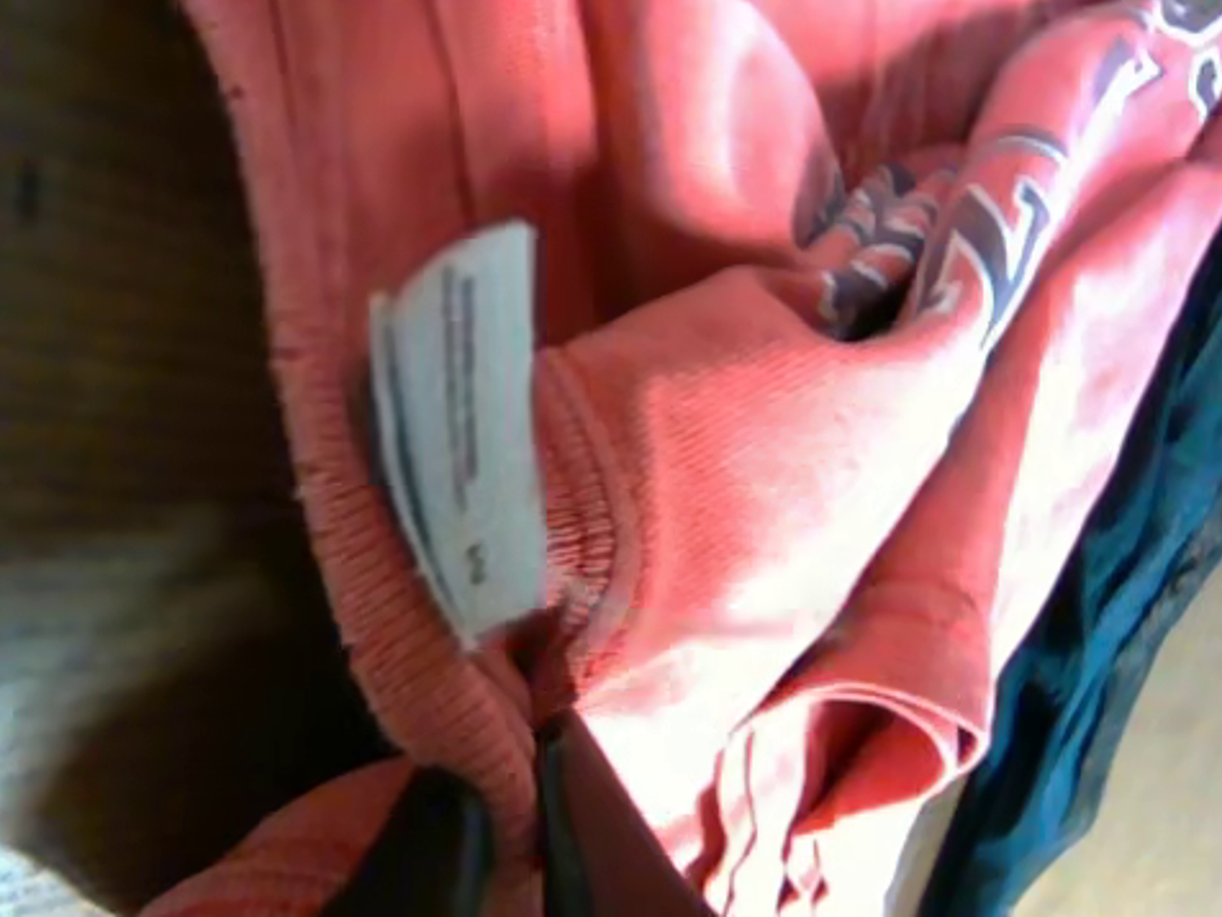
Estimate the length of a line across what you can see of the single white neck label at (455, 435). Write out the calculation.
True size ≈ 1.6 cm
Edge pixels: (373, 439), (533, 433)
Size in the image = sqrt((533 - 373)^2 + (439 - 433)^2) = 160 px
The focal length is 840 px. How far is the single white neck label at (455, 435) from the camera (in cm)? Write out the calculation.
Depth = focal length * true size / size in the image = 840 * 1.6 / 160 = 8.4 cm
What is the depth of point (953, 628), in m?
0.129
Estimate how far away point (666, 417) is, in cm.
9.2
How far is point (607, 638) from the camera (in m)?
0.091
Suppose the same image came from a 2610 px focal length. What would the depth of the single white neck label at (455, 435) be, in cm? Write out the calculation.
Depth = focal length * true size / size in the image = 2610 * 1.6 / 160 = 26.1 cm
